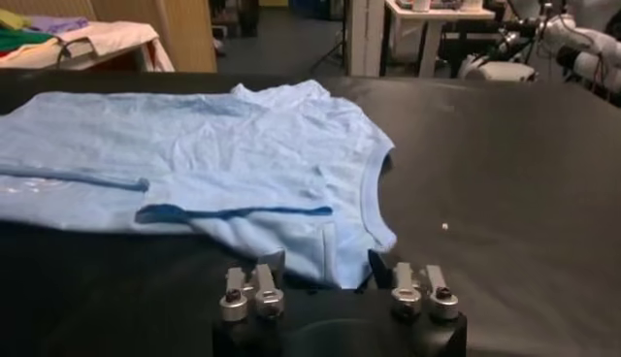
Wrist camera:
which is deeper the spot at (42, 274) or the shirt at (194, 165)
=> the shirt at (194, 165)
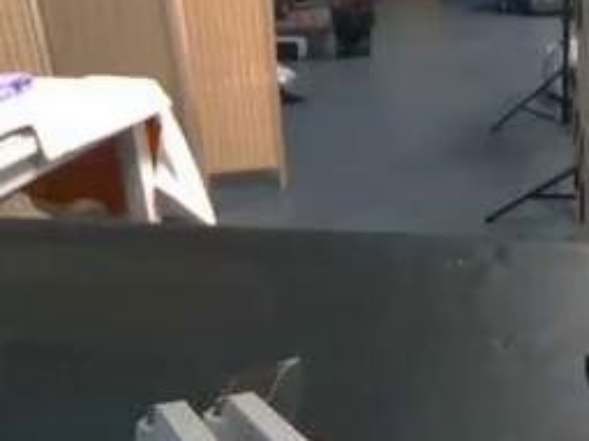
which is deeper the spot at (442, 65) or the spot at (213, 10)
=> the spot at (442, 65)
